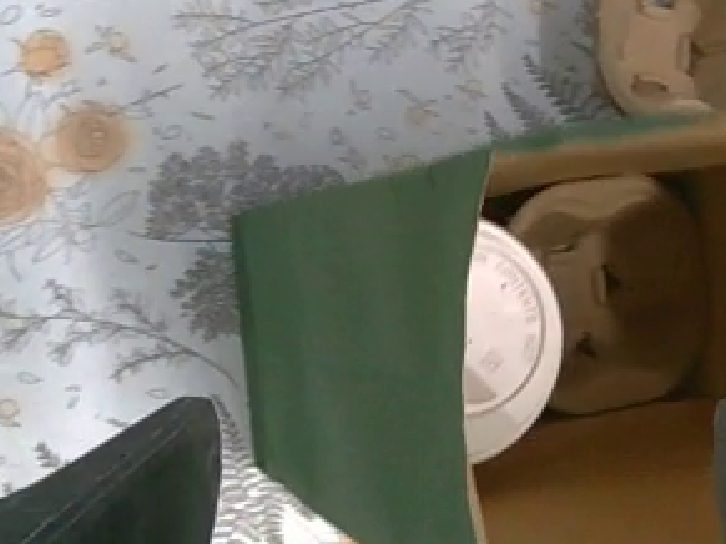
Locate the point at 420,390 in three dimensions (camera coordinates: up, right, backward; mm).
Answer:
(-29, 14, -260)

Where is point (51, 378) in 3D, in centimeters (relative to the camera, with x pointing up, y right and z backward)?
(-4.3, -12.6, -45.5)

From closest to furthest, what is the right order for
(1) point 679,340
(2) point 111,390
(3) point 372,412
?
(3) point 372,412 < (2) point 111,390 < (1) point 679,340

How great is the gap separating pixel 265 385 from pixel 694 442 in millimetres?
176

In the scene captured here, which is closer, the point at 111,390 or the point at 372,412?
the point at 372,412

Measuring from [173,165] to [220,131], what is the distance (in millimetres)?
26

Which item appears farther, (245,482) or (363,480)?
(245,482)

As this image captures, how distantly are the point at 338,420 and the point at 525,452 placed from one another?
5.62 inches

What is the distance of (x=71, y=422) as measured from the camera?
1.498 ft

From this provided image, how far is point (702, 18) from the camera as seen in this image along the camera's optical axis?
546 mm

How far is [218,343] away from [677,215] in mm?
224

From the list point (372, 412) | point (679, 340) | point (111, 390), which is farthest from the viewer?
point (679, 340)

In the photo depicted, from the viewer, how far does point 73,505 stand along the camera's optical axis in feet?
0.34

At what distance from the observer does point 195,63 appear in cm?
48.0

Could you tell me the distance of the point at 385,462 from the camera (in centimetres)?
29.1

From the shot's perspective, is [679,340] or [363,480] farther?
[679,340]

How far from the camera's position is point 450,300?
23.9cm

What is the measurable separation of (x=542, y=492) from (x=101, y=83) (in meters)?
0.25

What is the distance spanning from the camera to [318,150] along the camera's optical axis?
495 mm

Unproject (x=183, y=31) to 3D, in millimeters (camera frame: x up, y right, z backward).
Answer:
(105, -77, -479)

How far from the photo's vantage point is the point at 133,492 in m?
0.11

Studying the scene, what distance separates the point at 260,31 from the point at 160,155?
0.239 ft

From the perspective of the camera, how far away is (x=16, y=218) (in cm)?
45.5
